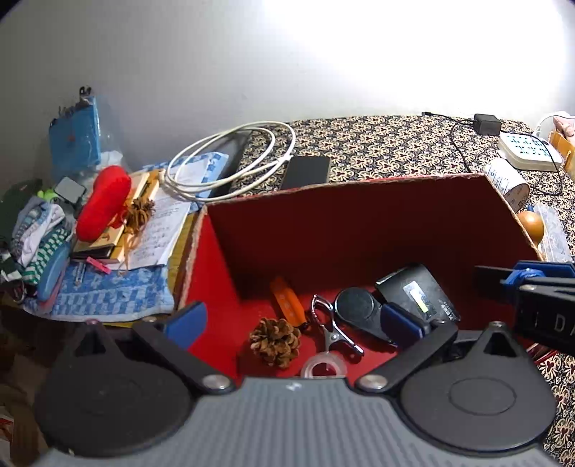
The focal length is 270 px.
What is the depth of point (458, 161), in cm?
41.4
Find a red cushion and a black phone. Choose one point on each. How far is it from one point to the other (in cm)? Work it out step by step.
Red cushion: pixel (112, 185), depth ≈ 40.4 cm
Black phone: pixel (304, 171), depth ≈ 42.7 cm
Gap across the image ≈ 35.3 cm
Depth gap = 42.7 - 40.4 = 2.3 cm
Straight-line distance = sqrt(gap across the image^2 + depth gap^2) = sqrt(35.3^2 + 2.3^2) = 35.4 cm
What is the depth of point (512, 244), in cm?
18.1
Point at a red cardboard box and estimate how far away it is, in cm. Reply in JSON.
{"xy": [328, 239], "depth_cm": 26.8}
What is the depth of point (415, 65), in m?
0.446
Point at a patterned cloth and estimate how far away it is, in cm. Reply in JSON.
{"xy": [364, 148], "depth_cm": 46.8}
